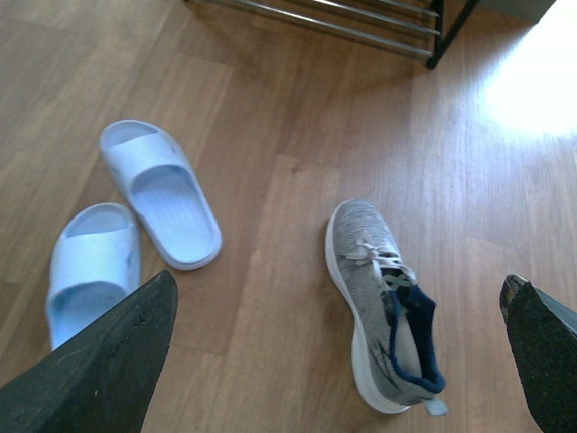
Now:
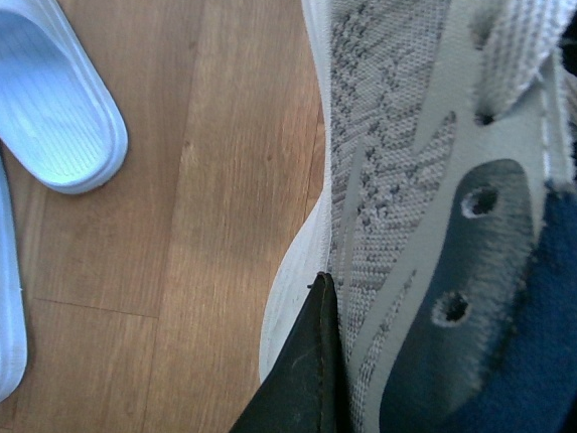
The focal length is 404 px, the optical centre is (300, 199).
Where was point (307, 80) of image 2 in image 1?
[325, 222]
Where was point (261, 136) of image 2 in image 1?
[298, 249]
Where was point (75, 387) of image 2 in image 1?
[161, 402]
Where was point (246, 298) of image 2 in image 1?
[283, 346]
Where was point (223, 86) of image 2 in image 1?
[278, 219]
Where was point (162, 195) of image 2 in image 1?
[237, 277]
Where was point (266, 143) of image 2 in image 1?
[300, 253]
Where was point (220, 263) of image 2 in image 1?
[269, 322]
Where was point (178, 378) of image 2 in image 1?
[234, 399]
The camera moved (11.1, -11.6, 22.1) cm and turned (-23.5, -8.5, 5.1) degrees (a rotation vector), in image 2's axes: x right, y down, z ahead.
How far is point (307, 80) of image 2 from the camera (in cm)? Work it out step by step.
In image 1: (325, 222)
Lens distortion: small
With the camera's turn undone = (325, 222) rotated by (23.5, 8.5, -5.1) degrees = (385, 43)
Shift in x = 385 − 307 = 78 px
Pixels from centre = 385 − 300 = 85 px
Depth = (focal length × move right − pixels from centre × move ahead) / shift = (404 × 11.1 − 85 × 22.1) / 78 = (4484.4 − 1878.5) / 78 = 2605.9 / 78 = 33.4 cm
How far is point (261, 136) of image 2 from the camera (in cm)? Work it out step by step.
In image 1: (298, 249)
Lens distortion: small
With the camera's turn undone = (298, 249) rotated by (23.5, 8.5, -5.1) degrees = (357, 76)
Shift in x = 357 − 261 = 96 px
Pixels from centre = 357 − 300 = 57 px
Depth = (focal length × move right − pixels from centre × move ahead) / shift = (404 × 11.1 − 57 × 22.1) / 96 = (4484.4 − 1259.7) / 96 = 3224.7 / 96 = 33.6 cm
